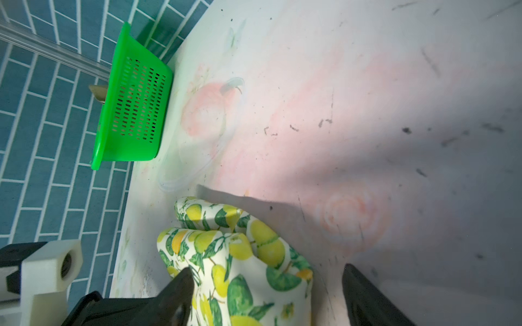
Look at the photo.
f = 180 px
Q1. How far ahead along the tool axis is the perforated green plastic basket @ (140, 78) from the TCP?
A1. 0.320 meters

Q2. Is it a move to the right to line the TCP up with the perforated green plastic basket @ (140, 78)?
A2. no

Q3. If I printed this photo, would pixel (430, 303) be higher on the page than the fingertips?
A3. no

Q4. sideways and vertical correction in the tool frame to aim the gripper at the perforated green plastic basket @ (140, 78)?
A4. 0.238 meters to the left, then 0.074 meters up

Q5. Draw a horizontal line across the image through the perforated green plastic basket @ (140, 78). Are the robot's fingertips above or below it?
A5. below

